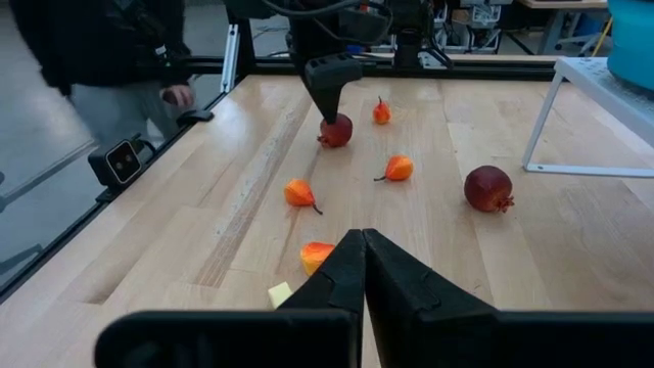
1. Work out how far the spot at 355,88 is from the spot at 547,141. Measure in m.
0.357 m
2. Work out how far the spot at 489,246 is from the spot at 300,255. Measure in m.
0.185 m
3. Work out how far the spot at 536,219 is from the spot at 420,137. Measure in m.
0.203 m
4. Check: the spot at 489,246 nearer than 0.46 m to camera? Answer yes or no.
yes
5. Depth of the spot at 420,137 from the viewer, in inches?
19.8 in
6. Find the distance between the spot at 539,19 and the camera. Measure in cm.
259.5 cm
